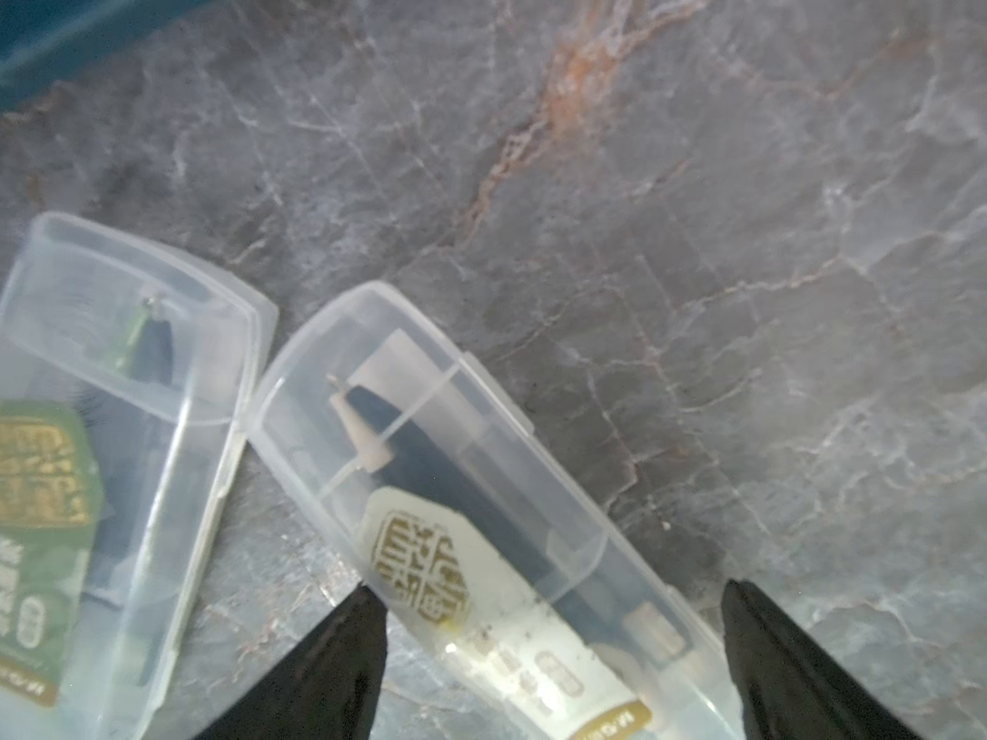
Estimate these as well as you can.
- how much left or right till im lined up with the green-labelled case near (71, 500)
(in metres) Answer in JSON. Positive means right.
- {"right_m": -0.097}
